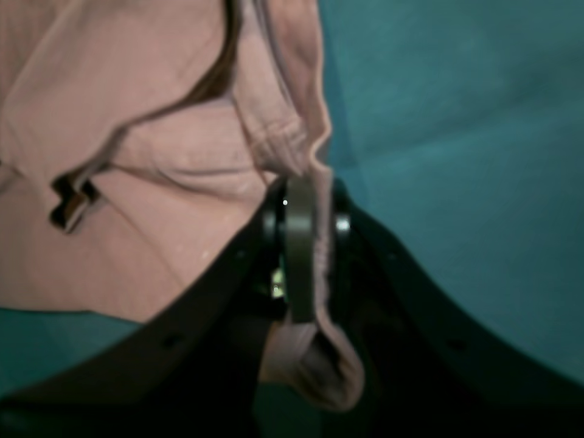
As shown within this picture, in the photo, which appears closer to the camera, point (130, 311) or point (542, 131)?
point (542, 131)

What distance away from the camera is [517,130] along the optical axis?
8.9cm

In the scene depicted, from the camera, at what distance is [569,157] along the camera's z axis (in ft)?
0.27

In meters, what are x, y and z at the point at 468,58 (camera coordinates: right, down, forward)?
(0.052, -0.047, 0.094)

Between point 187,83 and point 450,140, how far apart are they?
0.320 feet

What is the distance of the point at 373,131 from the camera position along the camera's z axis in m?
0.11

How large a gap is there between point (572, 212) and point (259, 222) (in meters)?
0.08

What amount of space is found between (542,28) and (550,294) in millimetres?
73

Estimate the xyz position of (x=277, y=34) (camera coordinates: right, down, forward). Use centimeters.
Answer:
(-0.5, -6.3, 11.4)

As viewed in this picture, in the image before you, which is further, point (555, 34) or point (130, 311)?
point (130, 311)

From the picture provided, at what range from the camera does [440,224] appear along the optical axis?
101 mm

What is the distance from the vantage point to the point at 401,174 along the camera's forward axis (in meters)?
0.11

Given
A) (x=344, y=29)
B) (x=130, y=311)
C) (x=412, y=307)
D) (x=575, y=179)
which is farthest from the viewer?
(x=130, y=311)

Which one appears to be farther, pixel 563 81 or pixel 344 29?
pixel 344 29

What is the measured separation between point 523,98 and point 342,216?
60mm

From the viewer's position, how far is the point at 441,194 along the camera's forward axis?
0.328ft

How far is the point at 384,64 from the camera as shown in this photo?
107mm

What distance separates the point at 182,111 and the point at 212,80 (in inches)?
0.66

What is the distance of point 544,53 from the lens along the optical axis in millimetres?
85

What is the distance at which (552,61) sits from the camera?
0.275ft

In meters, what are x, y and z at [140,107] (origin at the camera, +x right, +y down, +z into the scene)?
(-0.061, -0.045, 0.140)

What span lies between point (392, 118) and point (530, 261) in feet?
0.19

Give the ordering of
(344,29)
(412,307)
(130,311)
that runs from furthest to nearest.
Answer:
(130,311) > (344,29) > (412,307)
